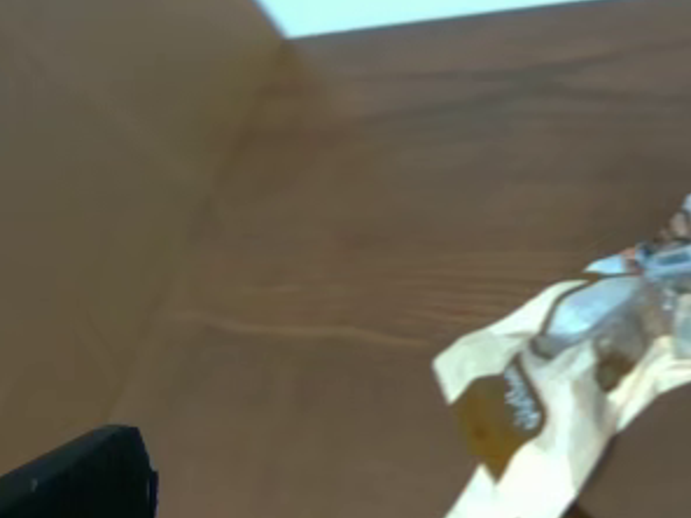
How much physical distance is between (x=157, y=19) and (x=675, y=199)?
0.51 meters

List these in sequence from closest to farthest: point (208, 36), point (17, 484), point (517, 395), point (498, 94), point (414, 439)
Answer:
point (17, 484) → point (517, 395) → point (414, 439) → point (498, 94) → point (208, 36)

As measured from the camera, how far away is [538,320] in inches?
20.71

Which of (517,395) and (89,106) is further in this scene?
(89,106)

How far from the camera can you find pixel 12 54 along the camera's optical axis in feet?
2.11

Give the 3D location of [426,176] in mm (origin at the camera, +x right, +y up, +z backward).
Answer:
(72, 72, -662)

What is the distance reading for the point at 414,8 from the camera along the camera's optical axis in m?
0.77

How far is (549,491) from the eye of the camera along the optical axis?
17.24 inches

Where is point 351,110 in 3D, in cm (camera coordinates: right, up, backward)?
(0.8, 14.7, -76.1)

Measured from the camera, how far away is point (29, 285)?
655 mm

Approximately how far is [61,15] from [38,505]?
0.66m

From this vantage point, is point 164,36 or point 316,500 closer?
point 316,500

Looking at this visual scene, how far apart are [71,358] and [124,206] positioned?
136 mm

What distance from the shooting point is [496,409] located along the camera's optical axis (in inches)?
19.33

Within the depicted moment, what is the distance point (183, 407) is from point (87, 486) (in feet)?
1.93

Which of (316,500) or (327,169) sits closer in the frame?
(316,500)

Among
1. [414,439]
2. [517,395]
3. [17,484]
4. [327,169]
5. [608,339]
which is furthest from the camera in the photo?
[327,169]

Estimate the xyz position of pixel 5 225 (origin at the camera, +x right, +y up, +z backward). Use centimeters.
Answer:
(-25.1, 2.8, -64.2)

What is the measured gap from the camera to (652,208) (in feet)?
1.73

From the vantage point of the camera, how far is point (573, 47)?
0.65 m

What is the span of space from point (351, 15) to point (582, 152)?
34.2cm

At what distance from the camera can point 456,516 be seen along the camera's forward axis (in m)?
0.49

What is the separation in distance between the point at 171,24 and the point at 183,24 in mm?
13
